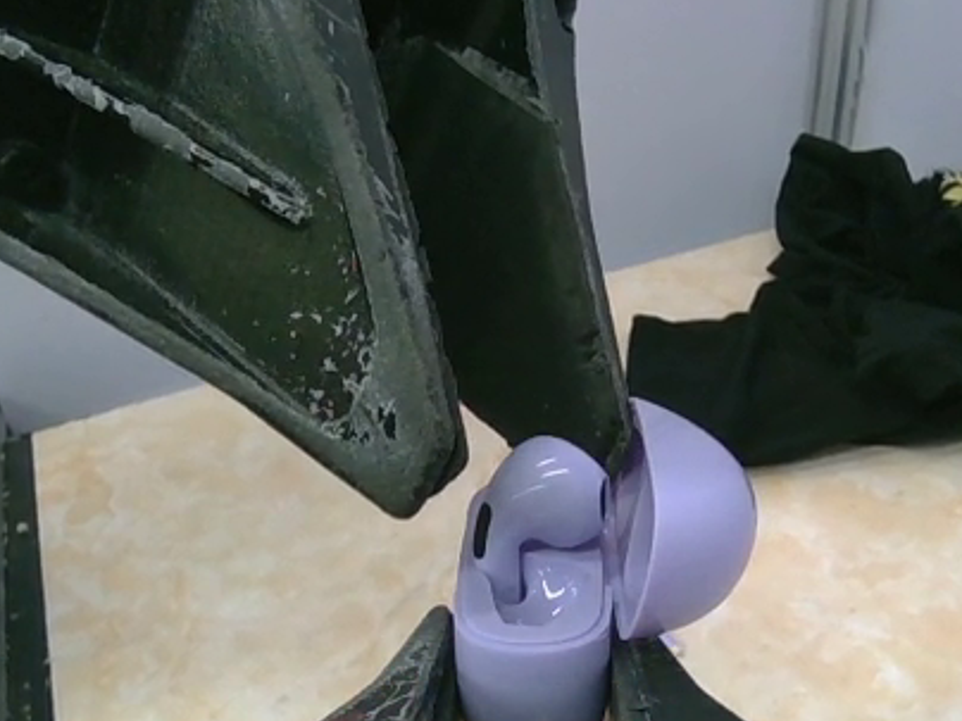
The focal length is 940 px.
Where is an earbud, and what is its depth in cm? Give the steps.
Location: (548, 493)
Edge pixels: (474, 557), (597, 464)
Size in the image = √((597 - 474)² + (557 - 464)²) = 154 px
Real size ≈ 2.1 cm
Depth = focal length · real size / size in the image = 940 · 2.1 / 154 = 12.8 cm
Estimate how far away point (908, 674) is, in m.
0.434
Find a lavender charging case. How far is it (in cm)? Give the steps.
Location: (670, 555)
Edge pixels: (462, 708), (710, 438)
Size in the image = √((710 - 462)² + (708 - 438)²) = 367 px
Real size ≈ 4.7 cm
Depth = focal length · real size / size in the image = 940 · 4.7 / 367 = 12.0 cm
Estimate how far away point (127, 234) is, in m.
0.121
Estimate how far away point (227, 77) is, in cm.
10.9
